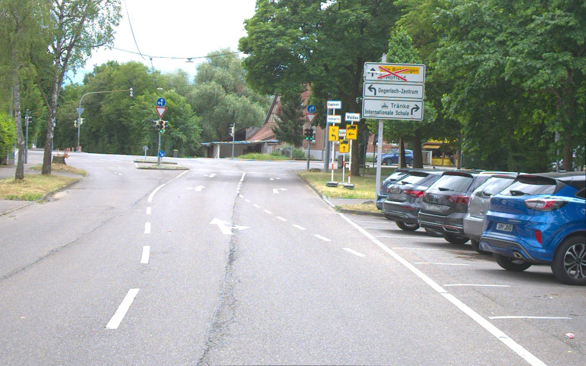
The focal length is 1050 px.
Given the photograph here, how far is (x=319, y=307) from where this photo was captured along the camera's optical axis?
1092cm

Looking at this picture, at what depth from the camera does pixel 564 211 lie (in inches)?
542

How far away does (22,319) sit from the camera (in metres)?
10.3

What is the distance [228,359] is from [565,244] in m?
6.83

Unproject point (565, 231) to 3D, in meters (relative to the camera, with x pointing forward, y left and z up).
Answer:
(13.65, -3.58, -0.67)

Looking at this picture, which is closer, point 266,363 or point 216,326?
point 266,363

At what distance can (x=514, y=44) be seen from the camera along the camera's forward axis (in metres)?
27.6

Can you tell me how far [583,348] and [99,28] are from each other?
41482 mm

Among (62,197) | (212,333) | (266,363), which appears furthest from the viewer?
(62,197)

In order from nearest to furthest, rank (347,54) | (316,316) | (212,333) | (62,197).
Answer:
(212,333) < (316,316) < (62,197) < (347,54)

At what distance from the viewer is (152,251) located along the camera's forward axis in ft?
57.9

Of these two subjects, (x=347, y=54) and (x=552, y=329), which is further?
(x=347, y=54)

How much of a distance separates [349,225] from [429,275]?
9789 mm

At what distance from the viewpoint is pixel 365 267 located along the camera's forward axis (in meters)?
14.8

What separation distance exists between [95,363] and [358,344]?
2189mm

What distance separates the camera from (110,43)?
4584 cm

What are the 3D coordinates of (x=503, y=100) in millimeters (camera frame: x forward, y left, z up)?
(31582, -6426, 2355)

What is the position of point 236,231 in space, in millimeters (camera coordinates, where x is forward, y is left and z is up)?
(21989, 1150, -1083)

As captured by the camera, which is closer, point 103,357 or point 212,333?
point 103,357

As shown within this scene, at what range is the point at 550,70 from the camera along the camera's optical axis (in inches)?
1013

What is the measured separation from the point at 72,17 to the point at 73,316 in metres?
36.0

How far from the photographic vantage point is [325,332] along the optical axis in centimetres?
944

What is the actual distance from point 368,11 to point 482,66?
2360cm
